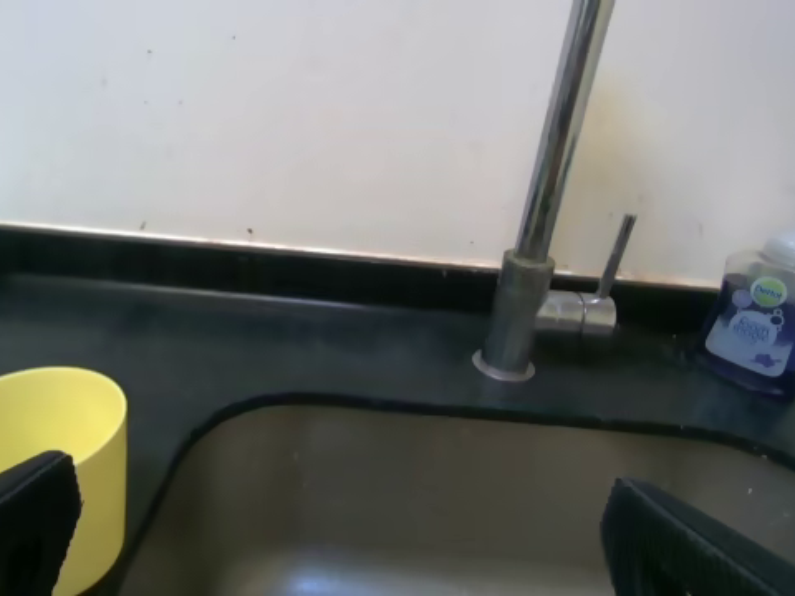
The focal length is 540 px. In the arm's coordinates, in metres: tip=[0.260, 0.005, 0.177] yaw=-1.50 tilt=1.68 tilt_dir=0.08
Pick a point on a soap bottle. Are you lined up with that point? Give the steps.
Soap bottle: at (766, 323)
Going straight down, the gripper lands: below the picture
Offset right in the picture ≈ 0.289 m
Offset up in the picture ≈ 0.281 m
Picture right, in the arm's axes = (cos(yaw), sin(yaw)) = (cos(-1.50), sin(-1.50)) = (0.071, -0.997)
Picture up, in the arm's axes = (-sin(yaw), cos(yaw)) = (0.997, 0.071)
Move = offset right × picture right + offset up × picture up = 0.289 × (0.071, -0.997) + 0.281 × (0.997, 0.071) = (0.301, -0.268) m
Goal = tip + move = (0.260, 0.005) + (0.301, -0.268) = (0.561, -0.263) m
Distance to move = √(0.301² + (-0.268)²) = 0.403 m
Lined up (within 0.02 m)? 0.403 ≥ 0.02, so no
